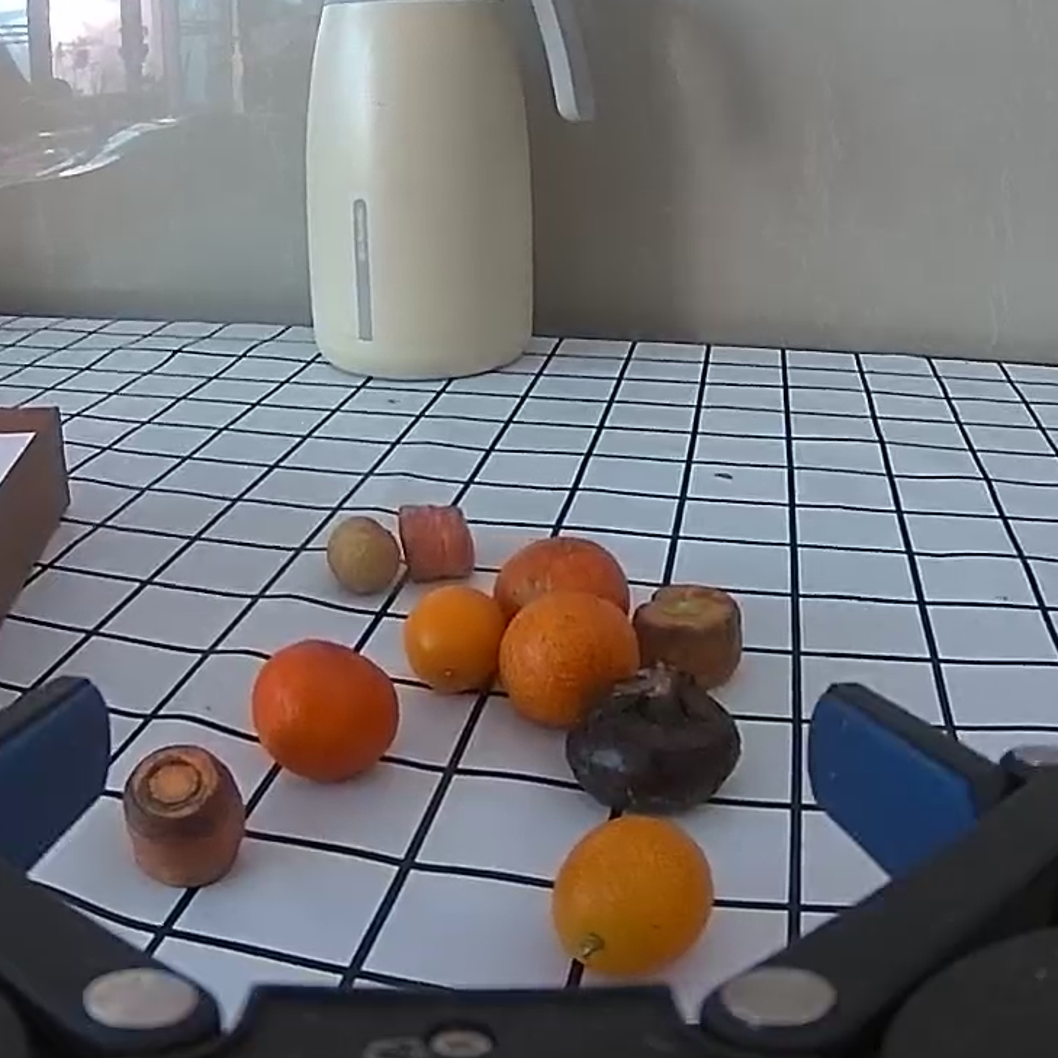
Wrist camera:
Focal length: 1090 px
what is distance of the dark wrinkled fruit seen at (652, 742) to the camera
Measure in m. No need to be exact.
0.27m
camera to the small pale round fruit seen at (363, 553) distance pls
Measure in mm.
386mm
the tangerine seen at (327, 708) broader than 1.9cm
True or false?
true
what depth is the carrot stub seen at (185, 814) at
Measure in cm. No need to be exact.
24cm
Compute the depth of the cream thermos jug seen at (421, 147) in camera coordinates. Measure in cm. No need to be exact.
59cm
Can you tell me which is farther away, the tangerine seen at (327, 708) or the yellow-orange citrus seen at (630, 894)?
the tangerine
